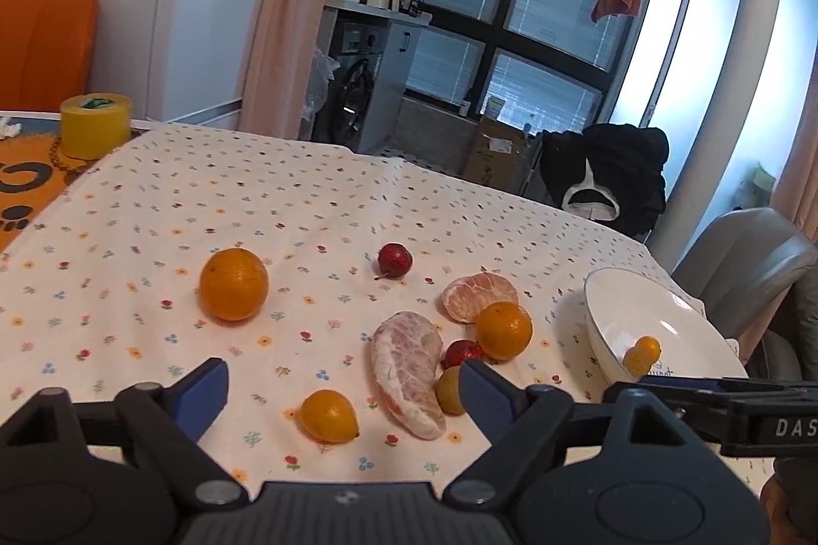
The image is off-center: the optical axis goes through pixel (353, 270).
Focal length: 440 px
Identify the pink peeled citrus segment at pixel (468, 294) and give its position relative to the camera as x, y, z in inches, using the axes x right, y down, z forward.
(3.4, 0.9, 11.8)
